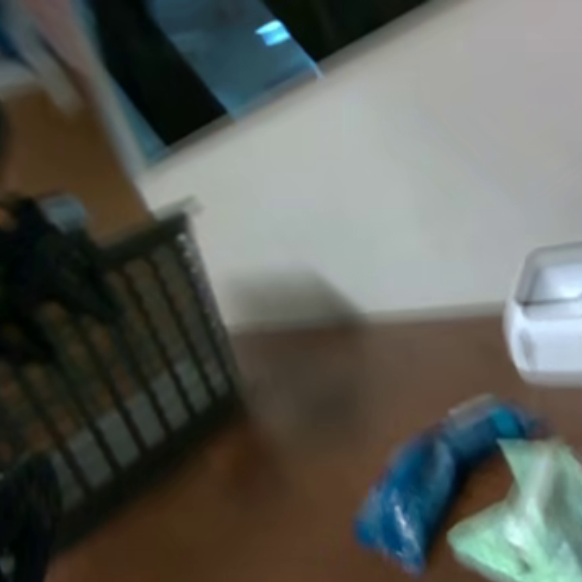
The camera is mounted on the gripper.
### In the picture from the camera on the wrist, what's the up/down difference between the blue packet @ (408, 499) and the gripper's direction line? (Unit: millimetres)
218 mm down

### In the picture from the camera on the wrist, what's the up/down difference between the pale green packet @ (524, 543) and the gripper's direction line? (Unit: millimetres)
179 mm down

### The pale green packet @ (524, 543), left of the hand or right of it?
Right

